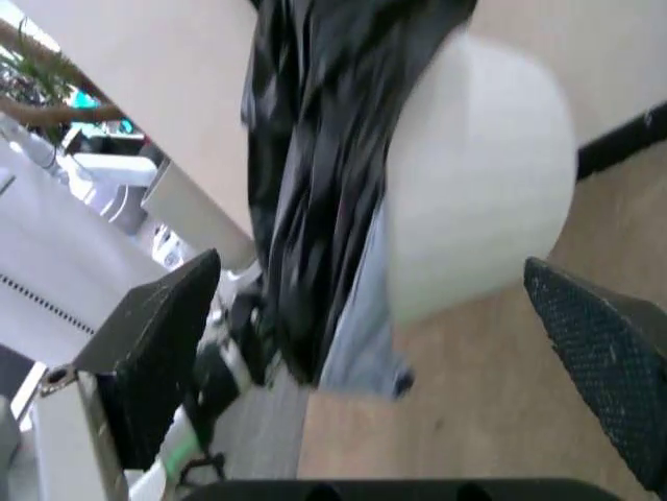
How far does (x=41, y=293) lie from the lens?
47.22 inches

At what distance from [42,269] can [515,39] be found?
151.4cm

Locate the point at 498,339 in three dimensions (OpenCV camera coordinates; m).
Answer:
(0.304, 0.114, 0.601)

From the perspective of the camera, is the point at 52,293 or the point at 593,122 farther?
the point at 52,293

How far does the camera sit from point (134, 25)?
0.587 metres

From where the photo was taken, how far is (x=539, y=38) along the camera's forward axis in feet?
1.595

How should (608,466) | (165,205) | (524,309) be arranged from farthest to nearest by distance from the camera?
(165,205), (524,309), (608,466)

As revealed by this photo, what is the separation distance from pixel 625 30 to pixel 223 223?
3.526 ft

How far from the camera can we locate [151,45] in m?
0.606

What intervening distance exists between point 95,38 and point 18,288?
3.056 feet

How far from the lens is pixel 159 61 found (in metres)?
0.622

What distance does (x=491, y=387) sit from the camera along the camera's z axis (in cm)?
57.7

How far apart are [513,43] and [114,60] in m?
0.697

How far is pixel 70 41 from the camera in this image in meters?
0.628

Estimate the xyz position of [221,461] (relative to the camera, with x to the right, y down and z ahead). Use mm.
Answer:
(-326, 475, 1030)

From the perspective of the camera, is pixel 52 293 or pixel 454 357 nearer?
pixel 454 357

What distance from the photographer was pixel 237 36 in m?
0.567
